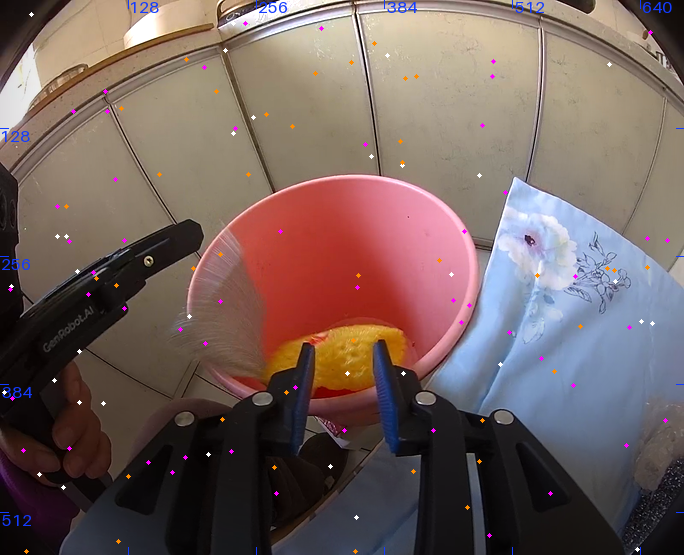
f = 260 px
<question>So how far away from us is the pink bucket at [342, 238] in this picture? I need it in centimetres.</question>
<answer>30.3</answer>
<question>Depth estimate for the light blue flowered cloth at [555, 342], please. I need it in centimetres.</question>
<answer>12.3</answer>
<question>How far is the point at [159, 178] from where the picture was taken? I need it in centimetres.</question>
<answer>45.2</answer>
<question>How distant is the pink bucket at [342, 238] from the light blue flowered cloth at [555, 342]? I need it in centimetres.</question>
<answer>24.2</answer>
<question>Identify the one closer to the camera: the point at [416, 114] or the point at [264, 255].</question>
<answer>point at [264, 255]</answer>
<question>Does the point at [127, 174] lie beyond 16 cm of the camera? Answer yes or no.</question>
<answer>Yes.</answer>
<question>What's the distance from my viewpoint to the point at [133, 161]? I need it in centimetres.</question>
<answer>37.4</answer>
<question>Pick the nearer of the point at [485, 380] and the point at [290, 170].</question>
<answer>point at [485, 380]</answer>
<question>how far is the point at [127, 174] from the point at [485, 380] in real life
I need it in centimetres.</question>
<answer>63.8</answer>
